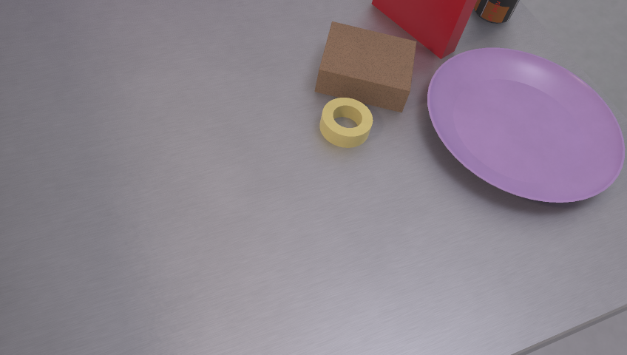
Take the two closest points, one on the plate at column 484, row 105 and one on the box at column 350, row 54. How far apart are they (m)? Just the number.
0.02

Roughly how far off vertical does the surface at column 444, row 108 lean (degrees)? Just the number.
68

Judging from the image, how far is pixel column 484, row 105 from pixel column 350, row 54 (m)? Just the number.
0.17

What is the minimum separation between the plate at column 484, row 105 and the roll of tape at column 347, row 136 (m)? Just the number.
0.06

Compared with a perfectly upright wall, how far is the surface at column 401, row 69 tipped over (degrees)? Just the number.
90

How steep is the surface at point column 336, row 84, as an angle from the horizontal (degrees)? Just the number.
90

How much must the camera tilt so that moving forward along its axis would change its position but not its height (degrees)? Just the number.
54

